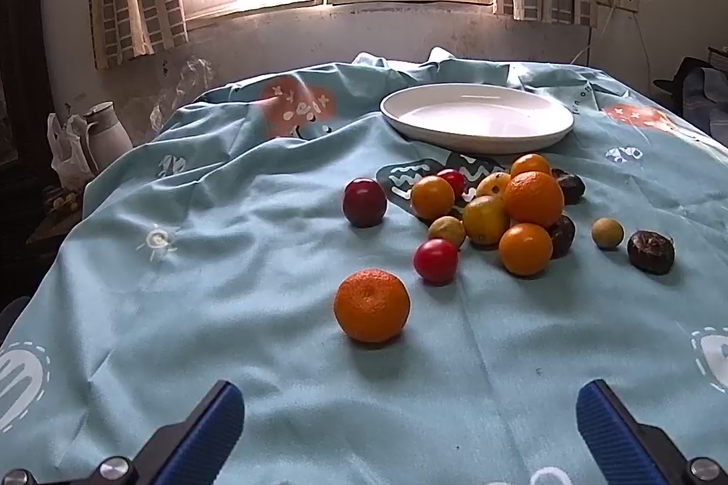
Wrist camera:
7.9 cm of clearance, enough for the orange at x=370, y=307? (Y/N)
Y
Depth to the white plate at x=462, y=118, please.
The depth of the white plate at x=462, y=118 is 54.1 cm.
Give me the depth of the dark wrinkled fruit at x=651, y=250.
The dark wrinkled fruit at x=651, y=250 is at a depth of 28.5 cm.
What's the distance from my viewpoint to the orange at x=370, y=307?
From the viewpoint of this photo, the orange at x=370, y=307 is 22.9 cm away.
